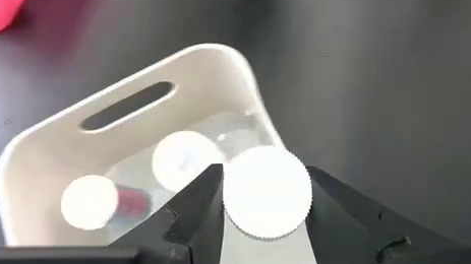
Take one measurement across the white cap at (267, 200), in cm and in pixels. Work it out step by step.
Physical span ≈ 2.6 cm
Edges: (267, 146), (267, 239)
Span in pixels = 239 − 146 = 93 px
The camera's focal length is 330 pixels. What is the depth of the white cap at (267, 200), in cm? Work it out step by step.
Depth = focal length × physical span / span in pixels = 330 × 2.6 / 93 = 9.2 cm
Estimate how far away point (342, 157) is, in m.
0.223
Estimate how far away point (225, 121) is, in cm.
23.7
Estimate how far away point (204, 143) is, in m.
0.174
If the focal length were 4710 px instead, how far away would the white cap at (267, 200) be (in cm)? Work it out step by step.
Depth = focal length × physical span / span in pixels = 4710 × 2.6 / 93 = 131.7 cm
